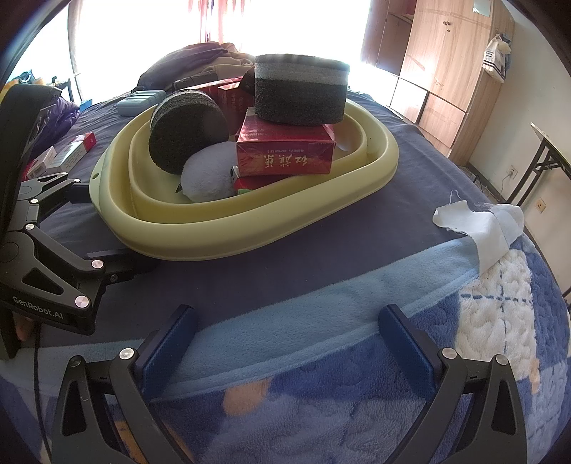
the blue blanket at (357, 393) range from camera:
8.1 cm
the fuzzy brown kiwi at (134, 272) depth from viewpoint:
not found
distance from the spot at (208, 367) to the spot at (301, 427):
5.1 cm
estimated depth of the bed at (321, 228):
14.7 cm
